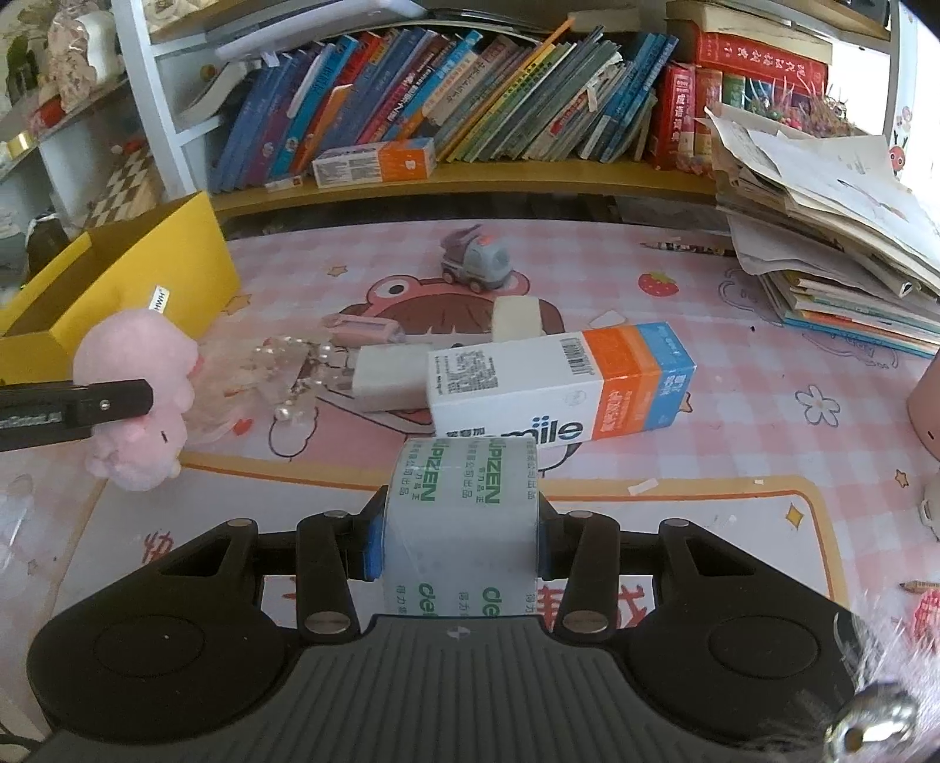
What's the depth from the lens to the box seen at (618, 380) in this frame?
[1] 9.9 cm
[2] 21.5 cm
[2]
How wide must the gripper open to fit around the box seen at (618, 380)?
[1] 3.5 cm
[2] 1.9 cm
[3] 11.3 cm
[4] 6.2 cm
[4]
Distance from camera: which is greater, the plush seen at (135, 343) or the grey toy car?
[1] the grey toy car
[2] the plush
[1]
